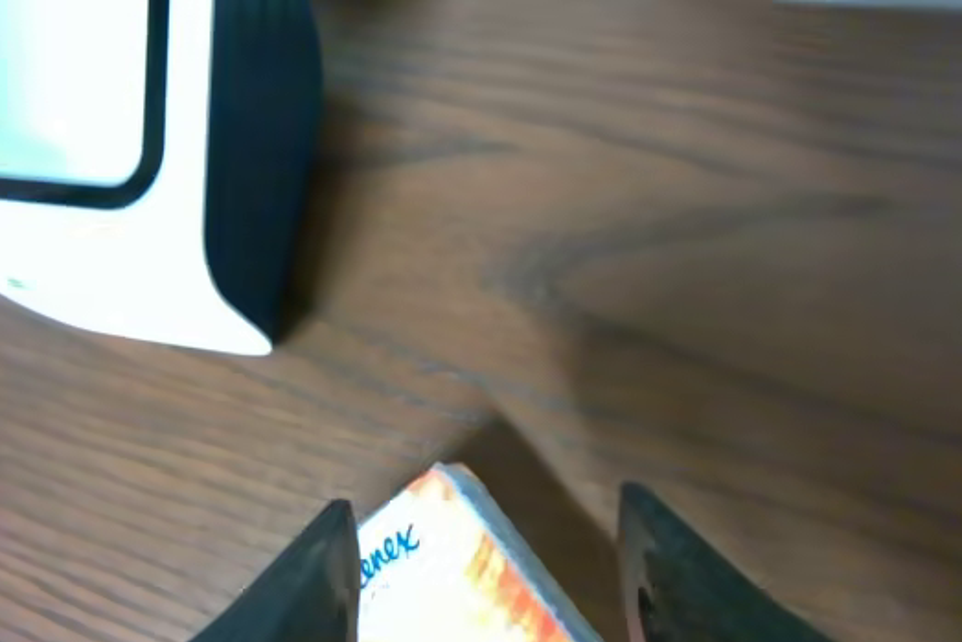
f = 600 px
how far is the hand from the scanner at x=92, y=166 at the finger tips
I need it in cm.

roughly 12.1 centimetres

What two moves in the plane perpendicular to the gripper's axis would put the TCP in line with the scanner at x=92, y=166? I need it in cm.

left 8.8 centimetres, up 4.8 centimetres

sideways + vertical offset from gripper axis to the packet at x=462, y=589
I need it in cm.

left 0.2 centimetres, down 3.9 centimetres

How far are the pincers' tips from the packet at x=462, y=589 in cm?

roughly 4.8 centimetres

